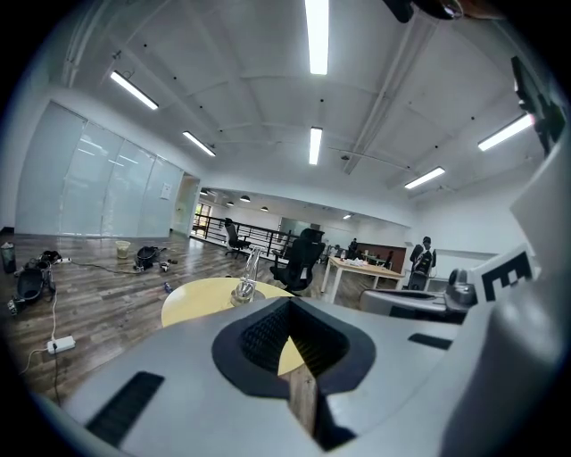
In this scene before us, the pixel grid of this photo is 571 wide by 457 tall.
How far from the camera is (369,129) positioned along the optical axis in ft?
7.287

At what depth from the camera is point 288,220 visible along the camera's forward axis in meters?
5.104

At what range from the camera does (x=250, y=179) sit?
4.293 meters

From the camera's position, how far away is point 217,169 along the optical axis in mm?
4466

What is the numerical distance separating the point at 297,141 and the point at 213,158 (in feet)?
11.032

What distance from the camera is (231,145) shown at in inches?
161.10

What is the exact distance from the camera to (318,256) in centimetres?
177.1

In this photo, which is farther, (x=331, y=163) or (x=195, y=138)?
(x=331, y=163)

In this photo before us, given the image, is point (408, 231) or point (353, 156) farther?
point (408, 231)

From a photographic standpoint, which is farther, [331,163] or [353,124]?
[331,163]

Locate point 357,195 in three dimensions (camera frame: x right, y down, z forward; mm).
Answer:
(2155, -1064, 3875)

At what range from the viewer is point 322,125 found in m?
2.583

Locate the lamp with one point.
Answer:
[248,280]

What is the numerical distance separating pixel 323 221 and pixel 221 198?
4.314 metres

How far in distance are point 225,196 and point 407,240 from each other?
23.564ft

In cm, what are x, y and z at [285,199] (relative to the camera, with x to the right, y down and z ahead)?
(-6.7, -96.8, 420.5)

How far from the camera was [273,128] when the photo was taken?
10.029 feet

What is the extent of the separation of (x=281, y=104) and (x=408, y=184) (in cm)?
342.0
